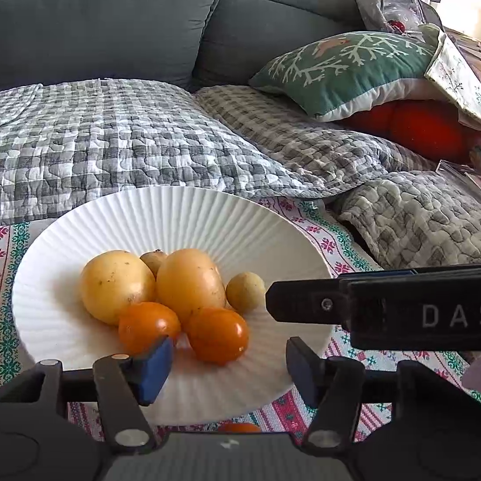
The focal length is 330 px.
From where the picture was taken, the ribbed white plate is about 10.7 inches away.
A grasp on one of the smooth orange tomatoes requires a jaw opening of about 1.3 inches.
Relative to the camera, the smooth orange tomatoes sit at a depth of 6.6 inches.
